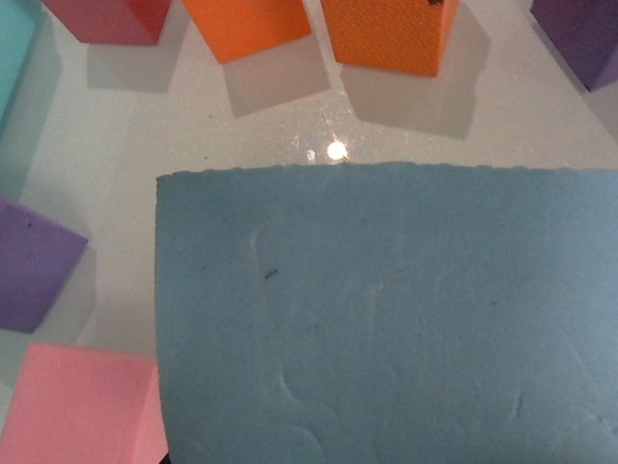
Say the depth of the surface at column 342, row 68. Give it in cm. Round it. Don't use digits.
Twenty-eight centimetres.

What's the distance from my viewpoint to the surface at column 131, row 56 in cm? Round it. Don't use digits.
Thirty-two centimetres.

So how far away from us is the surface at column 608, row 203 in this picture in cm? Round it. Don't use digits.
Five centimetres.

What is the direct line distance between the surface at column 608, row 203 and the surface at column 217, row 150 in cm? Round it. Don't use digits.
Twenty-five centimetres.

From the camera's point of view, which is nearer: the surface at column 256, row 217 or the surface at column 375, row 99?
The surface at column 256, row 217.

